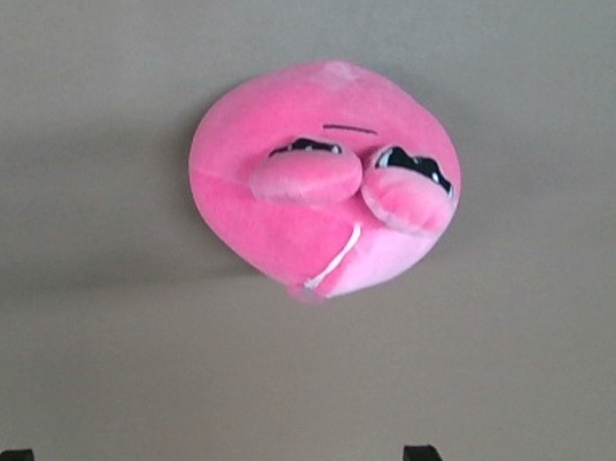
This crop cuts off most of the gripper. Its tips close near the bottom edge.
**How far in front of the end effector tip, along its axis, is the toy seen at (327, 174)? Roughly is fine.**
17 centimetres

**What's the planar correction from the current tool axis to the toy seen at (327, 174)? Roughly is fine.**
right 5 centimetres / up 7 centimetres

